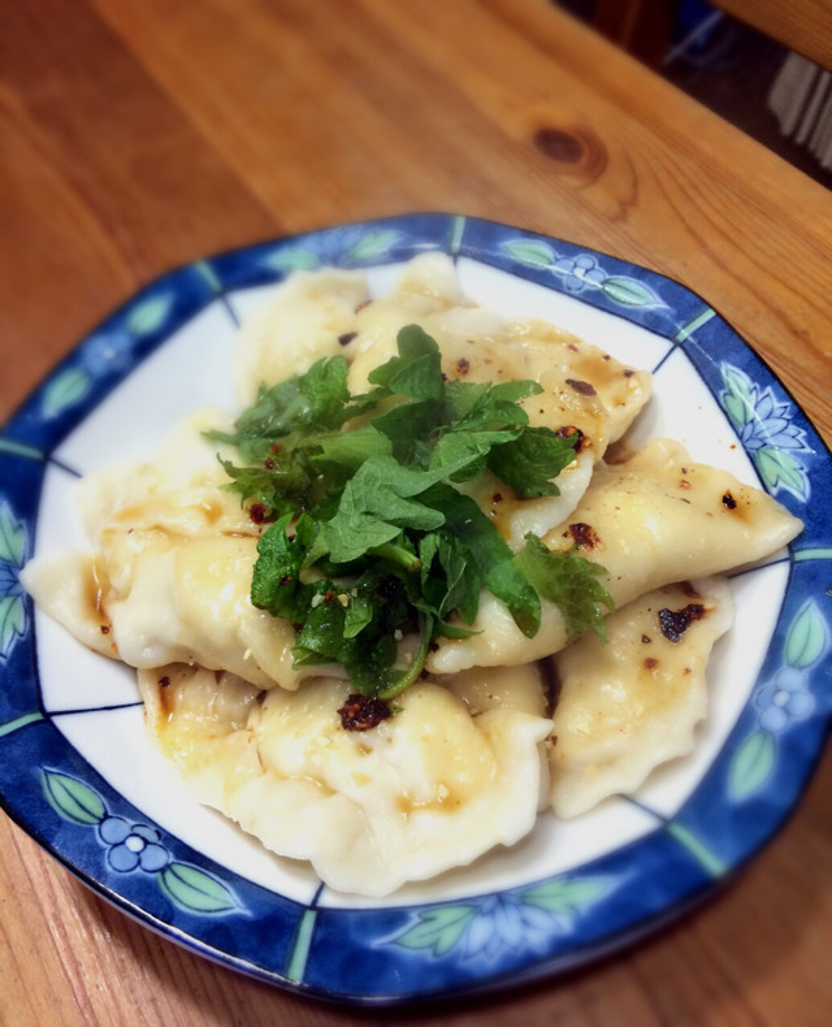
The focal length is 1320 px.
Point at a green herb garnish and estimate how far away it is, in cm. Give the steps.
Position in the image: (398, 512)
Edges: (207, 434), (601, 614)
Span in the image = sqrt((601 - 207)^2 + (614 - 434)^2) = 433 px
Physical span ≈ 9.8 cm
Distance from the camera = focal length * physical span / span in the image = 1320 * 9.8 / 433 = 29.9 cm
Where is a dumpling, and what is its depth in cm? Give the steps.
Position in the image: (354, 776)
Edges: (151, 729), (537, 804)
Span in the image = sqrt((537 - 151)^2 + (804 - 729)^2) = 393 px
Physical span ≈ 8.9 cm
Distance from the camera = focal length * physical span / span in the image = 1320 * 8.9 / 393 = 29.9 cm
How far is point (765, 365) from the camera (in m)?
0.315
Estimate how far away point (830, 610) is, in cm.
28.2
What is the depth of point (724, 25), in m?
0.335
